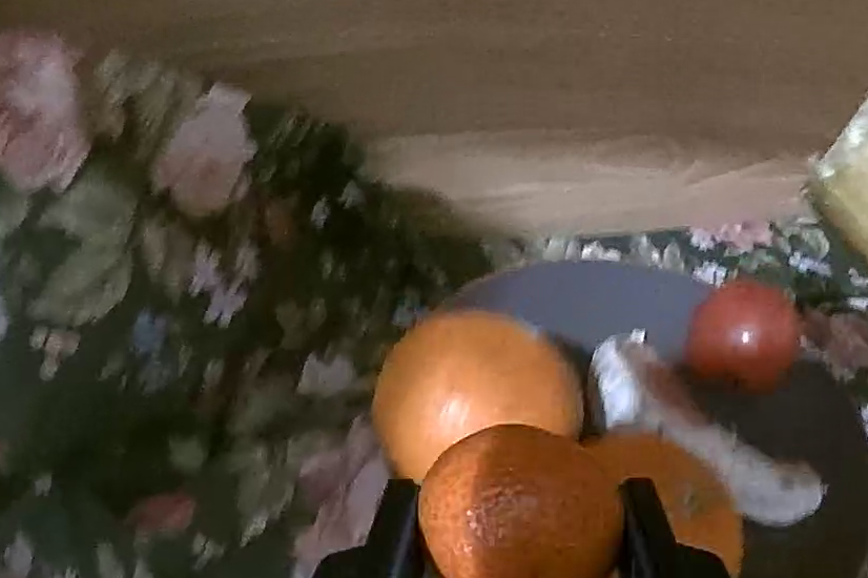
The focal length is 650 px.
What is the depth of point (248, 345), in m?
0.22
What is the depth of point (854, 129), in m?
0.13
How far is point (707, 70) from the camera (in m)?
0.32
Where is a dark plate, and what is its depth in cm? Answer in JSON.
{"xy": [799, 568], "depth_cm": 20.8}
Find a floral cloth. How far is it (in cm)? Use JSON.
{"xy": [40, 322], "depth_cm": 15.3}
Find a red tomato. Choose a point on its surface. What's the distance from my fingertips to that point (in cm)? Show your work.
Where the fingertips would meet: pixel (521, 502), depth ≈ 13.1 cm
Red tomato: pixel (746, 331), depth ≈ 24.6 cm
Ahead = object depth − fingertip depth = 24.6 − 13.1 = 11.5 cm
Right of the fingertips ≈ 8.9 cm
Down from the fingertips ≈ -3.6 cm
Straight-line distance = √(ahead² + right² + down²) = √(11.5² + 8.9² + (-3.6)²) = 15.0 cm
